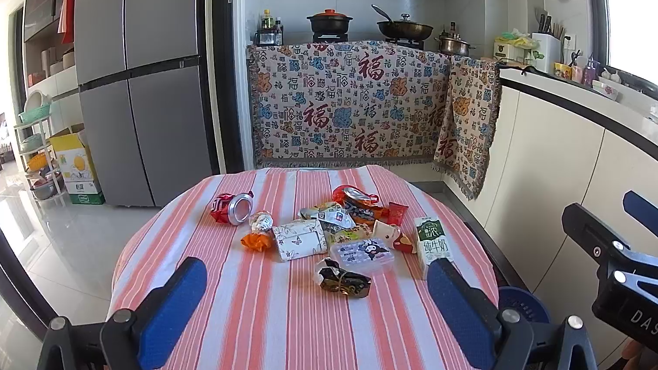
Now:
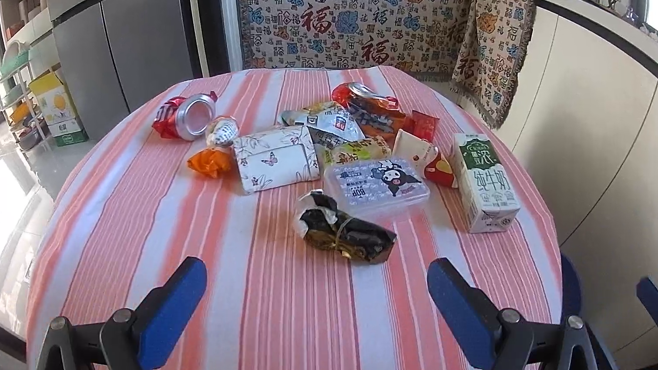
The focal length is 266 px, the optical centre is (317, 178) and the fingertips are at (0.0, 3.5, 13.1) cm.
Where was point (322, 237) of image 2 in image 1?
[331, 283]
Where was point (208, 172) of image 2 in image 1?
[255, 247]
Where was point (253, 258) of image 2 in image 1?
[290, 298]
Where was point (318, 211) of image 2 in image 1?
[328, 269]
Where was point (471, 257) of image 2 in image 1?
[423, 294]
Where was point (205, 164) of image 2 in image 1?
[253, 243]
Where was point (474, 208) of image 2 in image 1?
[423, 264]
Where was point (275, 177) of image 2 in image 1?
[300, 251]
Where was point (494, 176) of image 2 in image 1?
[437, 243]
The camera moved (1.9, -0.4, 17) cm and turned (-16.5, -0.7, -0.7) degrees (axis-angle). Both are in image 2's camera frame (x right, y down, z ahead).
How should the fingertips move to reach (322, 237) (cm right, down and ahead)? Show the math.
Same point in image 1: (331, 283)
Lens distortion: too large to triangulate
Depth by eye ~ 20.1 cm
Right of the camera = (x - centre x) * depth / focal length = (322 - 317) * 20.1 / 266 = 0.4 cm
Down from the camera = (y - centre y) * depth / focal length = (237 - 178) * 20.1 / 266 = 4.5 cm
Offset = (right, down, depth) - fingertips = (0.4, 4.5, 20.1) - (0.0, 3.5, 13.1) = (0.4, 1.0, 7.0) cm
If I closed now, would that point be between the fingertips? no
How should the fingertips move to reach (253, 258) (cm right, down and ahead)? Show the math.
Same point in image 1: (290, 298)
Lens distortion: too large to triangulate
Depth by eye ~ 20.9 cm
Right of the camera ~ -5.3 cm
Down from the camera ~ 6.7 cm
Offset = (right, down, depth) - fingertips = (-5.3, 6.7, 20.9) - (0.0, 3.5, 13.1) = (-5.3, 3.2, 7.8) cm
If I closed now, would that point be between the fingertips? no
